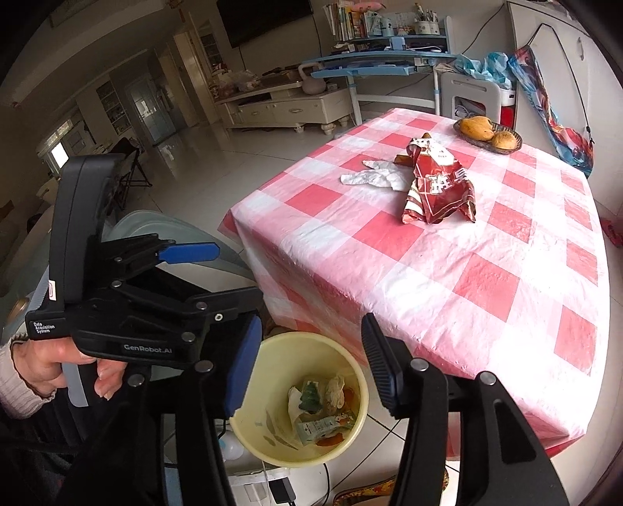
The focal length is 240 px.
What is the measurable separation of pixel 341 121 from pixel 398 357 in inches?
71.44

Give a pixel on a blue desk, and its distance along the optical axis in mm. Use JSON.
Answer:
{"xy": [373, 66], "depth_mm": 794}

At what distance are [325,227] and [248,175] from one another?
132.7 cm

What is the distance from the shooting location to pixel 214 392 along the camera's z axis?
2.44 inches

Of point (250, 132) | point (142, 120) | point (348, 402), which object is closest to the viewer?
point (348, 402)

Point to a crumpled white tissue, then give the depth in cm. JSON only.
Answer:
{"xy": [373, 177], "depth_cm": 27.9}

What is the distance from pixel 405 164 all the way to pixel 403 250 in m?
0.160

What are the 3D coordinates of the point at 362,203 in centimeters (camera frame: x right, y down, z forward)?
(5.9, -6.8, 27.0)

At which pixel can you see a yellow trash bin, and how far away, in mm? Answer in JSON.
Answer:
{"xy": [272, 440], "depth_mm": 331}

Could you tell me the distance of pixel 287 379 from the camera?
1.542 ft

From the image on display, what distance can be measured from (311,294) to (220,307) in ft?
0.501

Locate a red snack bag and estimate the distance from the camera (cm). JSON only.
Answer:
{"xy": [440, 187], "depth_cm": 24.0}

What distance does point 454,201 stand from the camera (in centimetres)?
21.1

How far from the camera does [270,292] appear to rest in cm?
40.9

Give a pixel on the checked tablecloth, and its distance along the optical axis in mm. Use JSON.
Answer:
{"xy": [467, 272], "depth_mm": 178}

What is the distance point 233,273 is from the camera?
1.755ft

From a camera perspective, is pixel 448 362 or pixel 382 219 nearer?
pixel 448 362

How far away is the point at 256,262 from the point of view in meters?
0.365

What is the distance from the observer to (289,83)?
1.371 m

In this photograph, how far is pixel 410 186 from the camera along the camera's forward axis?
10.11 inches

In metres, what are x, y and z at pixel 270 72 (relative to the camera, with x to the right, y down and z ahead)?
(-0.363, -1.635, 1.571)

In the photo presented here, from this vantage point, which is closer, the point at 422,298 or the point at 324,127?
the point at 422,298
